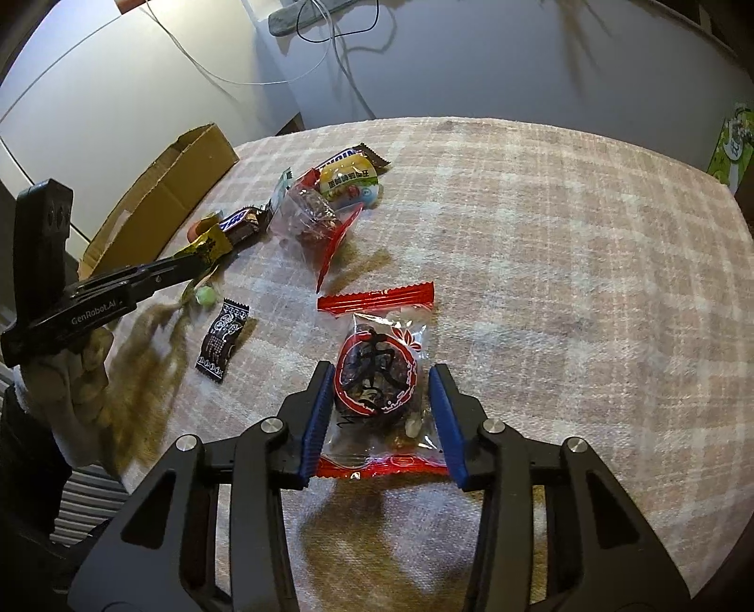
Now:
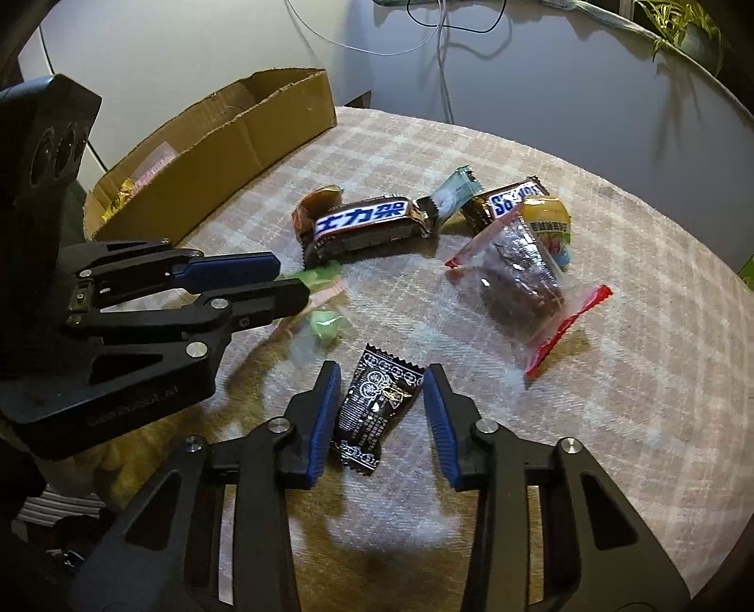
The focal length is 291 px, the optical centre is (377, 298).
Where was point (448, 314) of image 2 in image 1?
[276, 268]
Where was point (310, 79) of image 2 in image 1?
[203, 136]
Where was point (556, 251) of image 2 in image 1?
[357, 194]
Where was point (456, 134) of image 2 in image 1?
[316, 135]
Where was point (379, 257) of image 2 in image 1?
[244, 249]
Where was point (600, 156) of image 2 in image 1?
[517, 101]
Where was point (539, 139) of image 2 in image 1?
[455, 107]
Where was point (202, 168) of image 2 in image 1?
[145, 222]
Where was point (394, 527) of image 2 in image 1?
[236, 419]
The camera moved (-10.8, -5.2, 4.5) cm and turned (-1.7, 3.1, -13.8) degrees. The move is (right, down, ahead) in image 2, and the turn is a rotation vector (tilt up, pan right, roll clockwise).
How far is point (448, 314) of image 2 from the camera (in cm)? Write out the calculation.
In image 1: (276, 268)
Lens distortion: small
Corrected for the turn = (276, 268) rotated by (1.7, -3.1, 13.8) degrees = (269, 233)
Shift in x = 269 - 448 = -179 px
Pixels from centre = 269 - 377 = -108 px
Depth = (focal length * move right - pixels from centre * move ahead) / shift = (291 * (-10.8) - (-108) * 4.5) / (-179) = (-3142.8 - (-486)) / (-179) = -2656.8 / (-179) = 14.8 cm
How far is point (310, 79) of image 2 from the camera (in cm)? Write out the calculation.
In image 1: (203, 136)
Lens distortion: too large to triangulate
Depth by eye: about 19.9 cm
